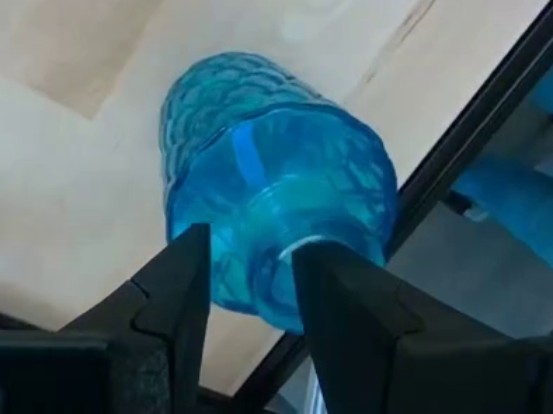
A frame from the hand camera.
the blue vase at <280, 170> up/down from approach axis (gripper frame) (centimetres) ... up 1.9
the blue vase at <280, 170> sideways distance from gripper (centimetres) ... right 0.4
